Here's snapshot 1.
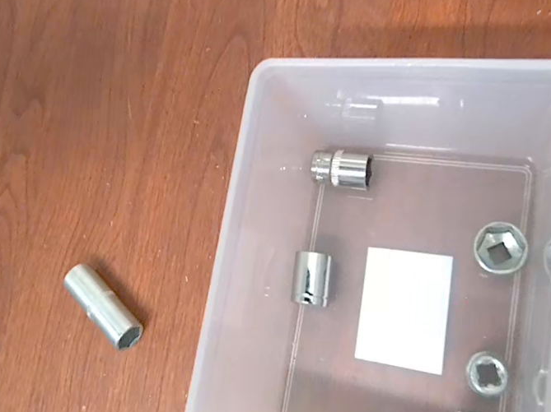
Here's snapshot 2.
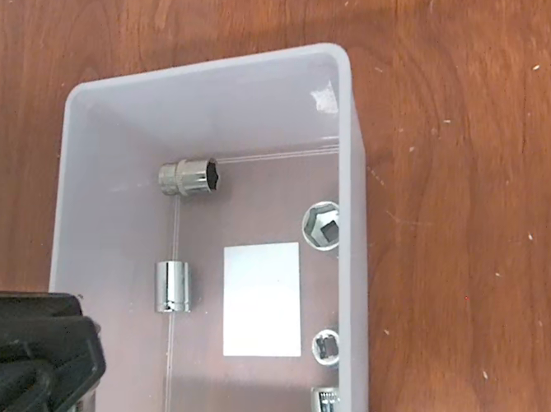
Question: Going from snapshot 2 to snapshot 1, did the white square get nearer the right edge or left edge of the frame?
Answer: right edge

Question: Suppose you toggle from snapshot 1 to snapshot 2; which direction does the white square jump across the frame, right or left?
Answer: left

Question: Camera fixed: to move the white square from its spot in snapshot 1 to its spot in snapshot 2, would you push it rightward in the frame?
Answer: no

